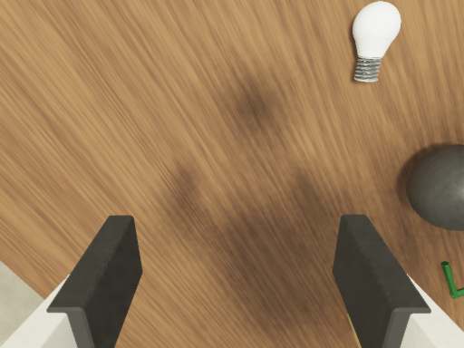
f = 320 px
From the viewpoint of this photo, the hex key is 11.0 inches away.
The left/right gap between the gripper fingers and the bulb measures 2.9 inches right.
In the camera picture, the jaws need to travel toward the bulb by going up.
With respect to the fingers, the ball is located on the right.
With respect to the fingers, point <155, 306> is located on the left.
